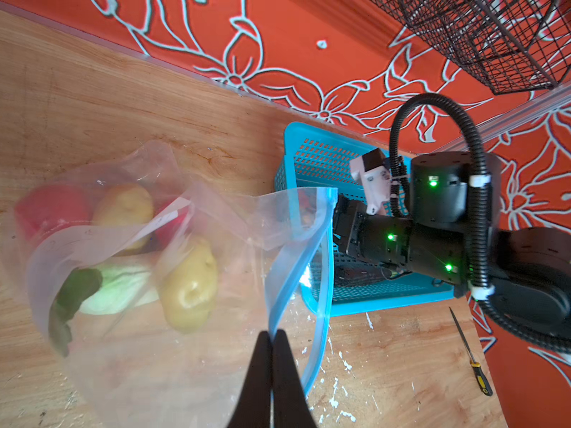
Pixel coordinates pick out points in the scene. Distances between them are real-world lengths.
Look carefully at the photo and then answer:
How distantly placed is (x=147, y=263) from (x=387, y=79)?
22.02 inches

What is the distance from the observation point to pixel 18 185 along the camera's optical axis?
0.252m

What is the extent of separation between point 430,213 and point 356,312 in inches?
5.93

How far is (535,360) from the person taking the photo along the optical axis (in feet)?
2.048

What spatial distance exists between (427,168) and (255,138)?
1.018 ft

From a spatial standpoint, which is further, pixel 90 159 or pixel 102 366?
pixel 90 159

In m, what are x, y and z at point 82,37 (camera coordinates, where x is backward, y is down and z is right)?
(-0.338, -0.253, -0.312)

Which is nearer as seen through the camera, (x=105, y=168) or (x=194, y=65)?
(x=105, y=168)

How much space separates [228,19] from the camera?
37.3 centimetres

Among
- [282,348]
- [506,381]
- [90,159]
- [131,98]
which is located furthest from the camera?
[506,381]

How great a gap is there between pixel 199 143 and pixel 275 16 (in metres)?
0.228

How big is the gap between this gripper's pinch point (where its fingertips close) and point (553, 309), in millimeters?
223

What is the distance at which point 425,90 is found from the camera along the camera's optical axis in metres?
0.566

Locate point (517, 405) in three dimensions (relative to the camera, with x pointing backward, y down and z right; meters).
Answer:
(-0.645, 0.442, 0.567)

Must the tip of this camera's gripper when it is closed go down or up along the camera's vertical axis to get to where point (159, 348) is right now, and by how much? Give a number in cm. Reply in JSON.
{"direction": "down", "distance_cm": 10.3}

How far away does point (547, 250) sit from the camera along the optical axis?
0.694ft

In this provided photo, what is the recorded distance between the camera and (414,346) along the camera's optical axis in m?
0.515

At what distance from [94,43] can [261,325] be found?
478mm

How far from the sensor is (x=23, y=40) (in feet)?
0.955

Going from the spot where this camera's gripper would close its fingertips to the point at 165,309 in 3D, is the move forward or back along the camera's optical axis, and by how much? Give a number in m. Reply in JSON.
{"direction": "forward", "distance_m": 0.131}

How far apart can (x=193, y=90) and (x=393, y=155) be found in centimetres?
34.5

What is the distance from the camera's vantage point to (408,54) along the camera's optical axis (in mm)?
475

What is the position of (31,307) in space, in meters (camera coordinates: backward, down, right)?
(-0.218, 0.084, -0.245)

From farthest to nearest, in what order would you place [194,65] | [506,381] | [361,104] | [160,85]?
[506,381]
[361,104]
[194,65]
[160,85]

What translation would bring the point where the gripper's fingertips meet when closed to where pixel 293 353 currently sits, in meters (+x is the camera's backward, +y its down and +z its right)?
(-0.277, 0.150, 0.019)

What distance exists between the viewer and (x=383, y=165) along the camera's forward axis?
1.063 ft

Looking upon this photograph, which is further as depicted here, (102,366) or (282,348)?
(102,366)
